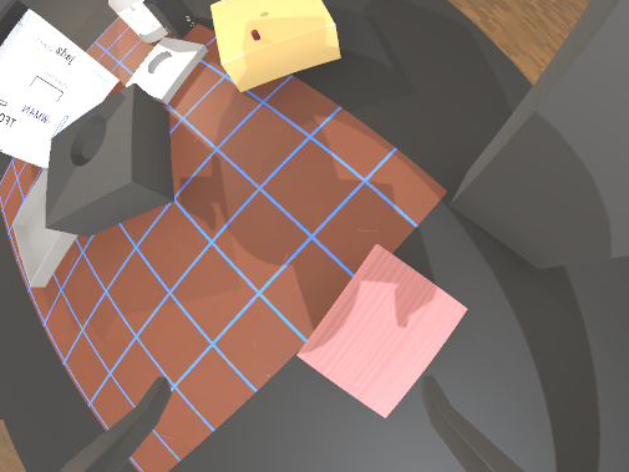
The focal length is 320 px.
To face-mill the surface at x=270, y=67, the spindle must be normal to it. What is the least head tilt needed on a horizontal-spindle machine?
Approx. 0°.
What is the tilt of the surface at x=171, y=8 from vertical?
Approx. 0°.
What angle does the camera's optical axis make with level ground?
Approx. 77°.
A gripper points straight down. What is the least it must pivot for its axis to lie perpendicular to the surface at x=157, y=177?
Approx. 90°.
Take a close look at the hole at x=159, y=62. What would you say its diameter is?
Approx. 2.9 centimetres.
